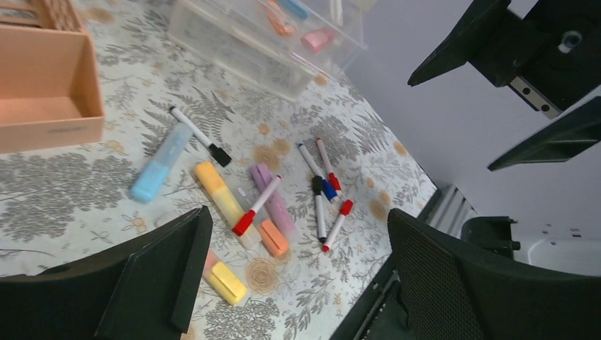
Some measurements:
> To approach the purple highlighter near 259,171 from its side facing away from the gripper, should you come in from the left or right, in the camera's view?
left
> Listing them right to left as the camera sees them, which should I name first, the yellow cap near 207,173 or the red-capped marker near 347,205?
the red-capped marker
> Would a gripper moving from the yellow cap near 207,173 to the red-capped marker near 347,205 need to go leftward in the frame?
no
> Would a small move of the gripper to the camera's right take it farther from the purple highlighter near 259,171?
yes
